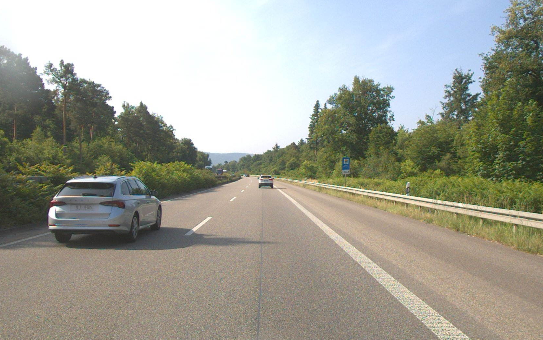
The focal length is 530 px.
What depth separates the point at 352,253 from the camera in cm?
1036

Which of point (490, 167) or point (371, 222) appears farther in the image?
point (490, 167)

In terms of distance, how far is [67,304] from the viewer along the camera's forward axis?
20.1 ft

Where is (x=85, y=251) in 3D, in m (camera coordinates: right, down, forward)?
(-3.66, 1.51, 10.35)

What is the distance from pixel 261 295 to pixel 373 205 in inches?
828

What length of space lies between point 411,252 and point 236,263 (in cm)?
381

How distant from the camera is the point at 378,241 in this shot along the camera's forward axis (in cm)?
1234

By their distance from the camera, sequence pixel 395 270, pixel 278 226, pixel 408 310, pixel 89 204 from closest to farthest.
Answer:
pixel 408 310 < pixel 395 270 < pixel 89 204 < pixel 278 226

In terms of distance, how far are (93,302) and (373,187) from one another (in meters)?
27.6

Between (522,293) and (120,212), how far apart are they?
755 cm

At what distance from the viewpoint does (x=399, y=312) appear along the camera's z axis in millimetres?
5880

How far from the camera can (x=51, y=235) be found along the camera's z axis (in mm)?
9298

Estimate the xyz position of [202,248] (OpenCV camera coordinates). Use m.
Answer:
(-1.44, 1.56, 10.97)

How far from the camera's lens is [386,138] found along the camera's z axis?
2875 inches

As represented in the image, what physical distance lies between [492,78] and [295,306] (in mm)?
44862

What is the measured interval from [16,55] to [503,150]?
245 ft

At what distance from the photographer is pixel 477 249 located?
11206 millimetres

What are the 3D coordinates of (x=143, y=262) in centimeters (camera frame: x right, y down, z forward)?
(-224, 154, 922)

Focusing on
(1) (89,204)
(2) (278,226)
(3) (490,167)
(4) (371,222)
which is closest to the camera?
(1) (89,204)

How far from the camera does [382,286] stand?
7.36m

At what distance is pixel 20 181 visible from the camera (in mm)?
16199

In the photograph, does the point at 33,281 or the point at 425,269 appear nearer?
the point at 33,281

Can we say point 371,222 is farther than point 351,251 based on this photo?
Yes
